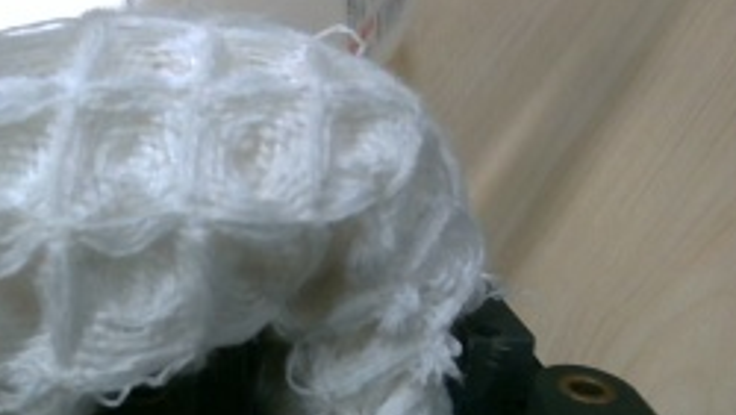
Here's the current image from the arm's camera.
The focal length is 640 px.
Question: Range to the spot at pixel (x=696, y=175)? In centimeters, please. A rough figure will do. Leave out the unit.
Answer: 17

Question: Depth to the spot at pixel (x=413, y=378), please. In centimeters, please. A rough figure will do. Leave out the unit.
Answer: 7

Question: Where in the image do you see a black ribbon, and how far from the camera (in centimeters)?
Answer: no black ribbon in this image

